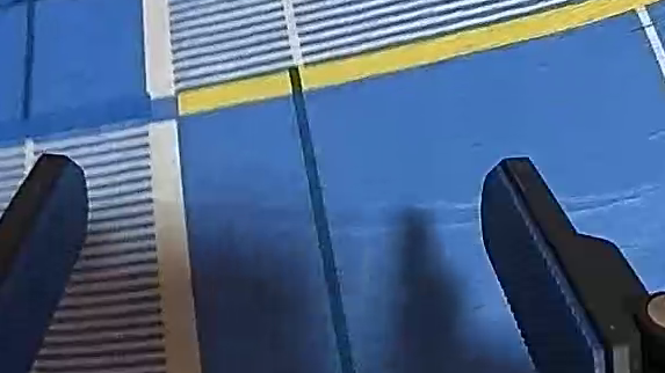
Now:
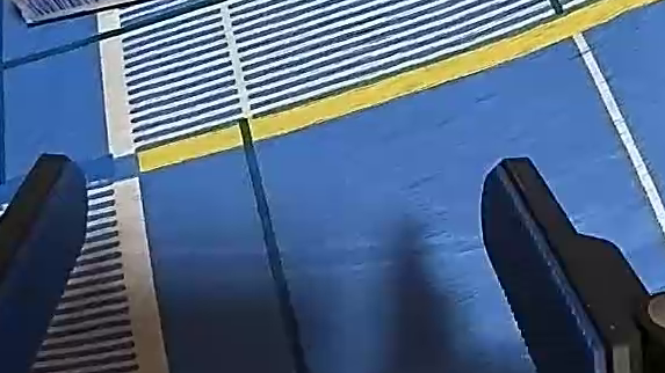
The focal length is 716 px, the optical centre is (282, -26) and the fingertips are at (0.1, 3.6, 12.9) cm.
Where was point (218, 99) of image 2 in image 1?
[268, 44]
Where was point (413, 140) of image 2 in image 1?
[471, 100]
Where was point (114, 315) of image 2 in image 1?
[141, 266]
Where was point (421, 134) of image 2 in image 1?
[480, 95]
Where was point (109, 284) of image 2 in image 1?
[138, 232]
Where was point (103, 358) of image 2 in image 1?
[126, 311]
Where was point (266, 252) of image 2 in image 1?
[311, 208]
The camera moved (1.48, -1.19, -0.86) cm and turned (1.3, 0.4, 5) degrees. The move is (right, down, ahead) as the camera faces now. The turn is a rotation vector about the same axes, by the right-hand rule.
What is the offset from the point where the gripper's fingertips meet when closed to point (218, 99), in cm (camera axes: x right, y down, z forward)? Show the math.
In image 1: (268, 44)
Lens distortion: small
With the camera's turn undone = (268, 44) rotated by (-1.3, -0.4, -5) degrees = (270, 62)
Shift in x = 270 - 218 = 52 px
Pixels from centre = 270 - 282 = -12 px
Depth = (focal length × move right - pixels from centre × move ahead) / shift = (716 × 1.48 - (-12) × (-0.86)) / 52 = (1059.68 - 10.32) / 52 = 1049.36 / 52 = 20.2 cm
Right of the camera = (x - centre x) × depth / focal length = (218 - 282) × 20.2 / 716 = -1.8 cm
Down from the camera = (y - centre y) × depth / focal length = (99 - (-26)) × 20.2 / 716 = 3.5 cm
From the fingertips = (right, down, depth) - fingertips = (-1.8, 3.5, 20.2) - (0.1, 3.6, 12.9) = (-1.9, -0.1, 7.3) cm
Between the fingers? no
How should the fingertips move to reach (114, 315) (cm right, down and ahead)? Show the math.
In image 1: (141, 266)
Lens distortion: too large to triangulate
Depth ≈ 16.9 cm
Right of the camera ≈ -4.4 cm
Down from the camera ≈ 9.0 cm
From the fingertips = (right, down, depth) - fingertips = (-4.4, 9.0, 16.9) - (0.1, 3.6, 12.9) = (-4.5, 5.4, 4.0) cm
Between the fingers? no
